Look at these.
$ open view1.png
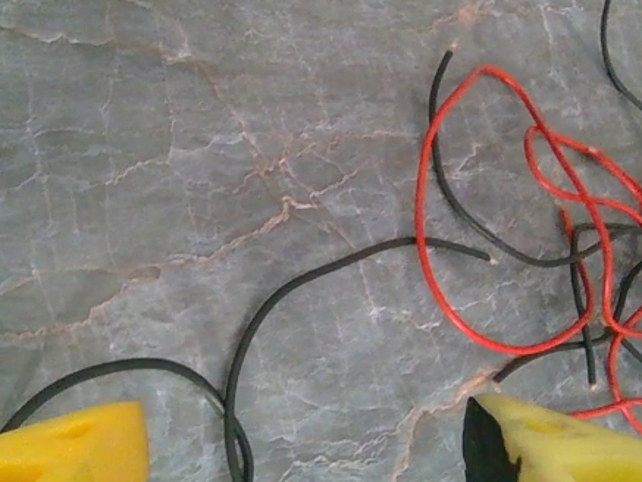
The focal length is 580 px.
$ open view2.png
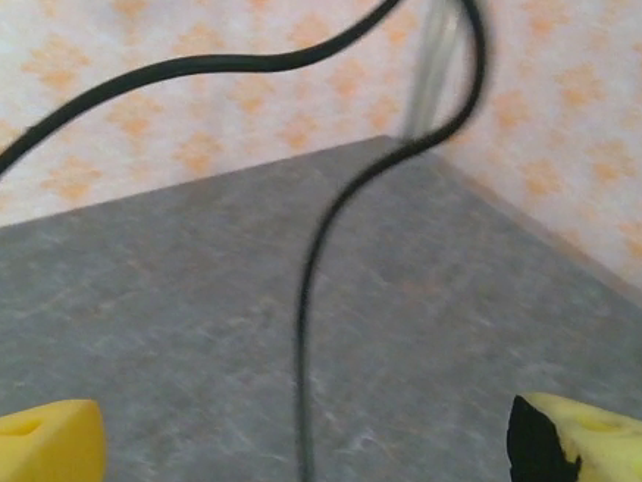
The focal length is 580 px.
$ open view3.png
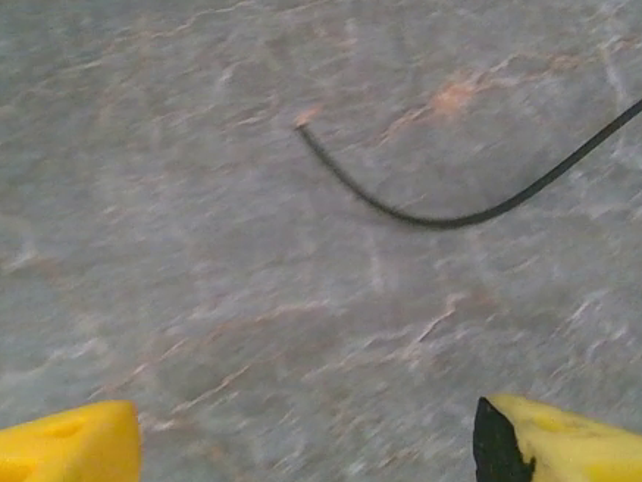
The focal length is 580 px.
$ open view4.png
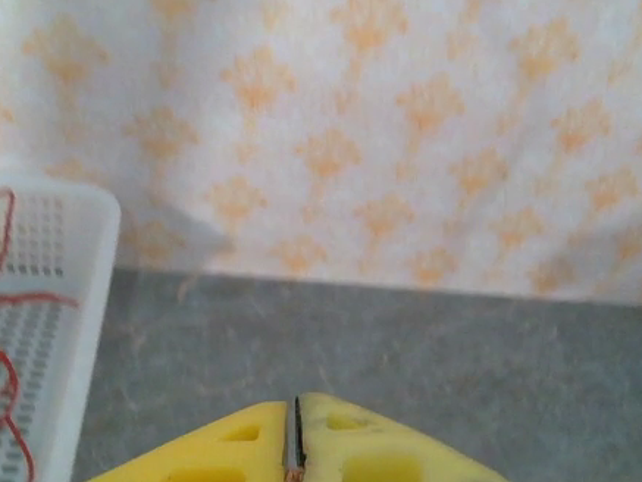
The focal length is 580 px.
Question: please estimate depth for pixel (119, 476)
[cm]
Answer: Approximately 6.8 cm.

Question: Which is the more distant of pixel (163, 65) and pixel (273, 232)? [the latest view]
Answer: Pixel (273, 232).

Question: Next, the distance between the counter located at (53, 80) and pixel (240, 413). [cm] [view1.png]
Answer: Approximately 12.4 cm.

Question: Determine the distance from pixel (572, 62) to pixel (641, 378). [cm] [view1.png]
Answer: Approximately 17.2 cm.

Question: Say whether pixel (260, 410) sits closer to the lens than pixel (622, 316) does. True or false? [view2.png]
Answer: True.

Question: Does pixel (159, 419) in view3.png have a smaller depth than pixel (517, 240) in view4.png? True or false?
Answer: True.

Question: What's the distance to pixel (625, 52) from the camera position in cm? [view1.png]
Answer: Approximately 35.6 cm.

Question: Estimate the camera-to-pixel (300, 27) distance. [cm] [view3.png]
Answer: Approximately 20.8 cm.

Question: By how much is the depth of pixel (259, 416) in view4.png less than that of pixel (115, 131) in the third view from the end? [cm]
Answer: 50.1 cm.

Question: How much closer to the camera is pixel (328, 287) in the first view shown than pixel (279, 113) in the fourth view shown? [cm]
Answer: 24.8 cm.

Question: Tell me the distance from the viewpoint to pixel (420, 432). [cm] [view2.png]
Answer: Approximately 45.2 cm.

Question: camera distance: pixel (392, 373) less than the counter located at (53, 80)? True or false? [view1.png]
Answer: False.

